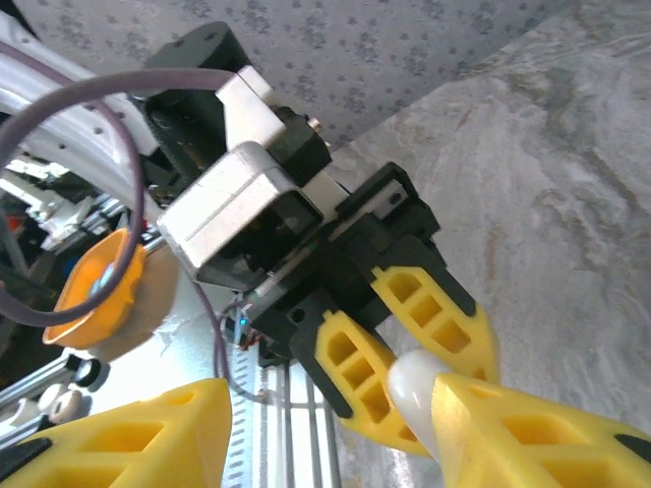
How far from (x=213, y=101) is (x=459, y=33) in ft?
1.911

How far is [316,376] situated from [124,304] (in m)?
0.671

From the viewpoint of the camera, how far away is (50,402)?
26.88 inches

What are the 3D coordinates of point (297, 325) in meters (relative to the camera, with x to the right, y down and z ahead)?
(-0.012, 0.033, 0.160)

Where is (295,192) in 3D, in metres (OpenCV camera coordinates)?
(-0.009, -0.015, 0.118)

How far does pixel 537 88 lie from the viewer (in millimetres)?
496

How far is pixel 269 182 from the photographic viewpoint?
11.2cm

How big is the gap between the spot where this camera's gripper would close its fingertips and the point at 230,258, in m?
0.053

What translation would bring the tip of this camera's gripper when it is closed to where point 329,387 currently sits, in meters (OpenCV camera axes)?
(0.000, 0.019, 0.058)

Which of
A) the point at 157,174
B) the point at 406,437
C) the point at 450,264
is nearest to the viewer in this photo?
the point at 406,437

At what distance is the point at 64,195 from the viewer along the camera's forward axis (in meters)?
1.276

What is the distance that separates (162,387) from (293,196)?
53.2cm

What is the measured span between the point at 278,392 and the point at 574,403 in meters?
0.281

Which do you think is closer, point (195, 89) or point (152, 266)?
point (195, 89)

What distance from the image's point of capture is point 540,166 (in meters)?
0.421

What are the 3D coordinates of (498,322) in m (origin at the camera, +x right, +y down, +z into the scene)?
(0.150, 0.069, 0.346)

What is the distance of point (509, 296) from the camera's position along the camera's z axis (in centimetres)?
35.4

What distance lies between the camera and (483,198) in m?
0.437

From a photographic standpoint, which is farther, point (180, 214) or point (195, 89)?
point (195, 89)

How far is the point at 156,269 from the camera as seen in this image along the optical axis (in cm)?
77.8

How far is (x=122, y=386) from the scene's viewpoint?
60.9cm

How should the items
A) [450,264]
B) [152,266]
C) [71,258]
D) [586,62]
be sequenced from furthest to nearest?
[71,258], [152,266], [586,62], [450,264]

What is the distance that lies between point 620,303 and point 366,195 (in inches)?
9.92

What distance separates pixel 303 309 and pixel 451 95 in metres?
0.534

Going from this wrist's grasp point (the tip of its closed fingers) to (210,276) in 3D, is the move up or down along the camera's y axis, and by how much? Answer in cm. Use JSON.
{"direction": "up", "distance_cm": 2.6}

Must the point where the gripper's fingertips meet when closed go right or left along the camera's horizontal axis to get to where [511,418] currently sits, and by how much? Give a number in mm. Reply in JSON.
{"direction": "right", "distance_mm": 32}

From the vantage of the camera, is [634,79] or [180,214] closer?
[180,214]
